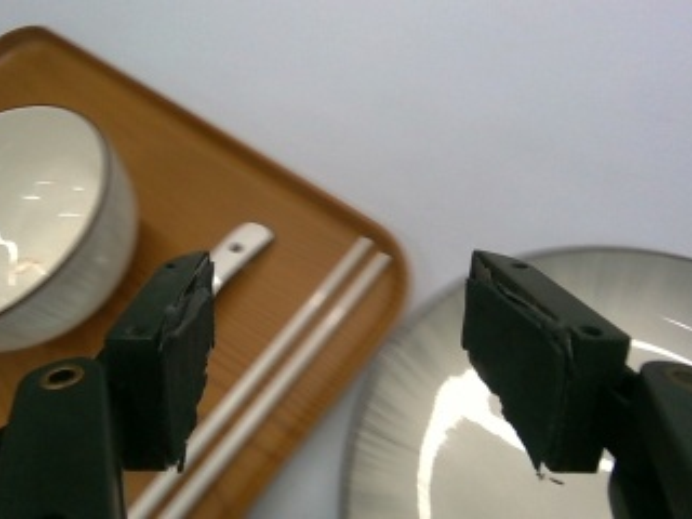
the chopsticks located at x=305, y=355 camera range:
202 mm
the surface at x=295, y=143 observed depth:
268 mm
depth reading for the surface at x=671, y=137:
243 mm
